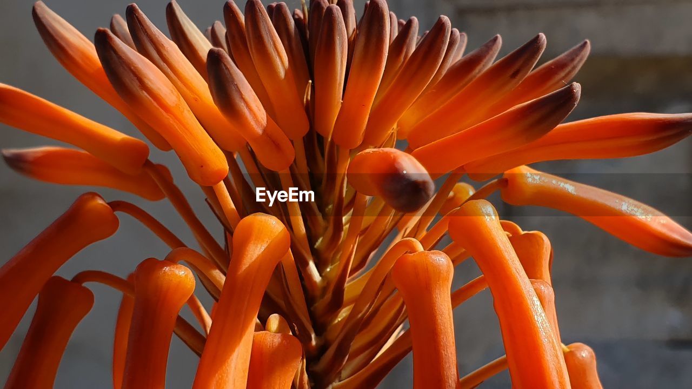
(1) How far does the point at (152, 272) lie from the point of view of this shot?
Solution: 0.146m
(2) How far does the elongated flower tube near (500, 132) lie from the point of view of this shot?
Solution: 0.149m
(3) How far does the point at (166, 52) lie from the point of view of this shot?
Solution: 0.158m
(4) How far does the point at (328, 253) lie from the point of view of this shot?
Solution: 0.179m
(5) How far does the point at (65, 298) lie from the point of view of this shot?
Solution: 0.162m
